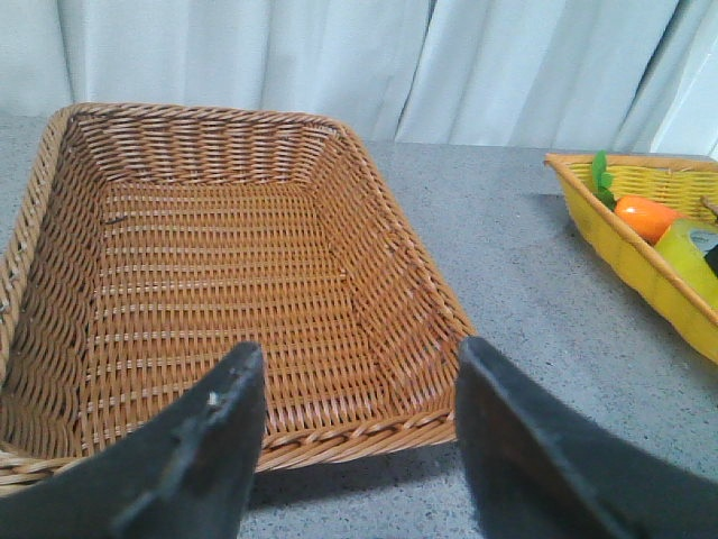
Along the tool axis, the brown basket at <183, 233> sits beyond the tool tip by 29.8 cm.
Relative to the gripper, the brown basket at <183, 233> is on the left.
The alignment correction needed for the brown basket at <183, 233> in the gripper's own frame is 12.8 cm to the left and 6.4 cm down.
